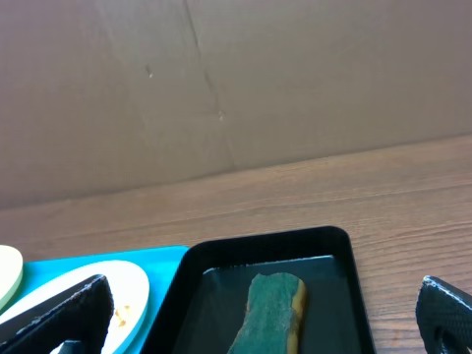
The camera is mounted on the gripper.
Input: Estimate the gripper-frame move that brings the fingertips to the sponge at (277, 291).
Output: 13 mm to the right / 153 mm down / 156 mm forward.
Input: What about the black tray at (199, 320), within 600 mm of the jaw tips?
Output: Yes.
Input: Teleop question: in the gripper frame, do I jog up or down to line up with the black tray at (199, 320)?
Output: Down.
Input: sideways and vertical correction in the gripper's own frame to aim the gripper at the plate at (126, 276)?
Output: 168 mm to the left / 203 mm down.
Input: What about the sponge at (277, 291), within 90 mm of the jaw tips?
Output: No.
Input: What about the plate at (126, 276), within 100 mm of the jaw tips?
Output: No.
